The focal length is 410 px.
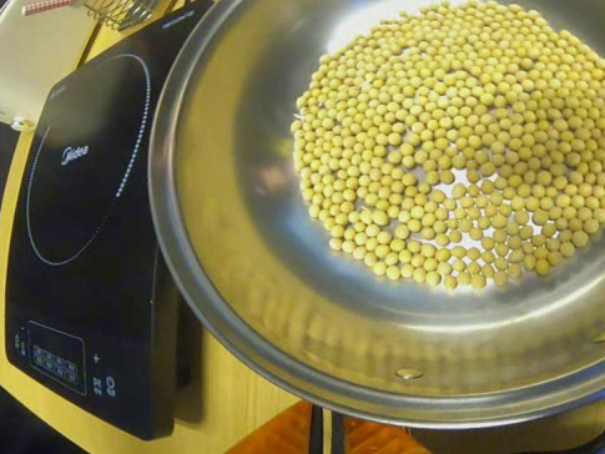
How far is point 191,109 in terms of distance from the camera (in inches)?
7.67

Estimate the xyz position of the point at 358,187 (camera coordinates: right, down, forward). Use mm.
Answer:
(28, -22, 194)

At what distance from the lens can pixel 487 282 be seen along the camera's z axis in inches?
6.05

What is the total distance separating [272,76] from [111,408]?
25.5 centimetres

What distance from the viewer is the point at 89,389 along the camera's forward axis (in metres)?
0.23

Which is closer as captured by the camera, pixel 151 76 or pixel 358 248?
pixel 358 248

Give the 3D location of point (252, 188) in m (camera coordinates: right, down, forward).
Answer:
(-0.026, -0.022, 0.205)

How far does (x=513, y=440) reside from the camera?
0.478 ft

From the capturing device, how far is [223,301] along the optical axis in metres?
0.16

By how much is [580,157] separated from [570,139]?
0.034 ft

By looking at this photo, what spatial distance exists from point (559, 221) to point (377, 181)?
88 millimetres

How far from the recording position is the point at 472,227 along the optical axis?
163mm

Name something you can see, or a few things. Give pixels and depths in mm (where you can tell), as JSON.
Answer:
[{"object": "black induction cooktop", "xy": [84, 190], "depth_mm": 269}, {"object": "white box", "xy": [21, 53], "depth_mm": 369}, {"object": "wide steel pot", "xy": [235, 277]}]

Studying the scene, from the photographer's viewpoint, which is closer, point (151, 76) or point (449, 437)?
point (449, 437)

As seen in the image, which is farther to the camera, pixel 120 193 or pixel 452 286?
pixel 120 193

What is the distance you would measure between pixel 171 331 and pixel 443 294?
0.498ft

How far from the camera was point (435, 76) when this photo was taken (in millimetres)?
182

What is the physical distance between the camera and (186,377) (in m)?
0.25
